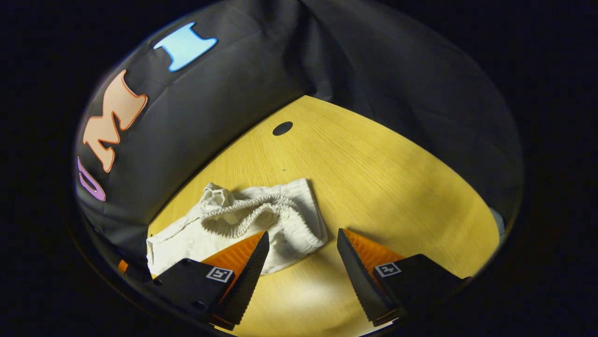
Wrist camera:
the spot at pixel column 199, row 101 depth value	275mm
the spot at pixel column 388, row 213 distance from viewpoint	160mm
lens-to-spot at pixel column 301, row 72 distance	355mm
